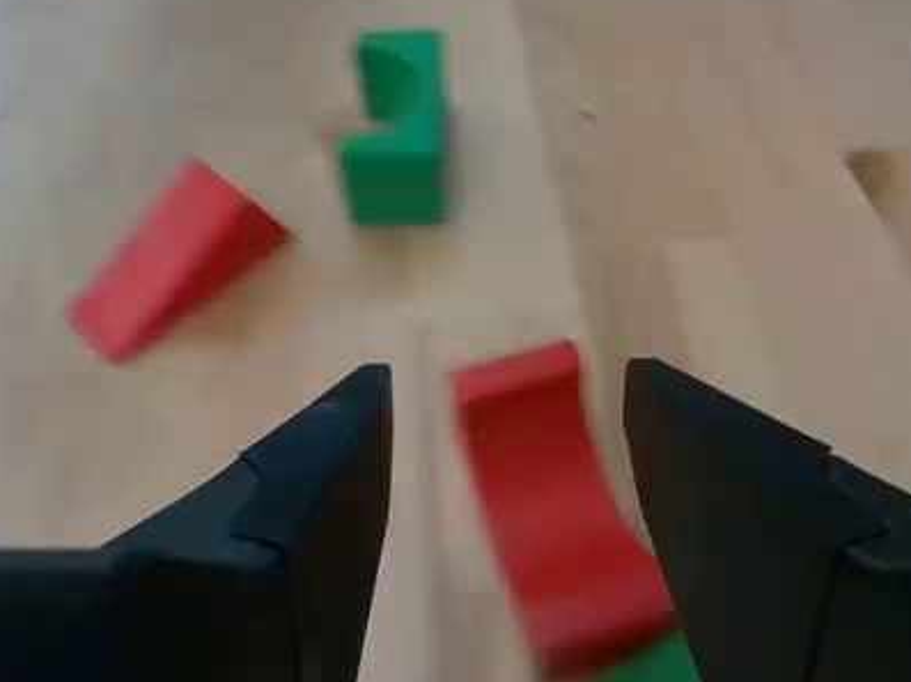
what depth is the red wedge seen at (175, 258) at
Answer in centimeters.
21
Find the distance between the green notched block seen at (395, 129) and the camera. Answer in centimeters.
22
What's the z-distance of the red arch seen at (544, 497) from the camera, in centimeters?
16
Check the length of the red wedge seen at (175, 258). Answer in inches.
2
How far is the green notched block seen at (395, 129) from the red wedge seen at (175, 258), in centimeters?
7
